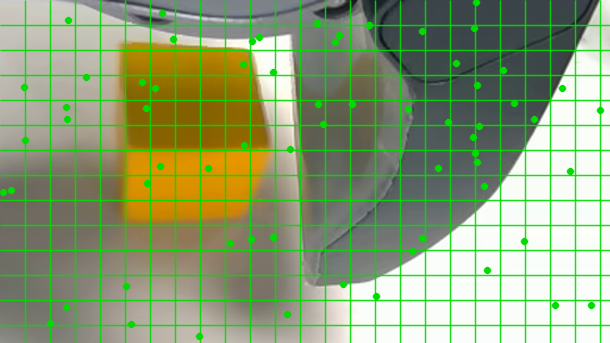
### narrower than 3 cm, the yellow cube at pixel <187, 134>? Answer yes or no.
No

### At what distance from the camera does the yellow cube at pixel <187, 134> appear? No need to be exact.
About 17 cm from the camera.

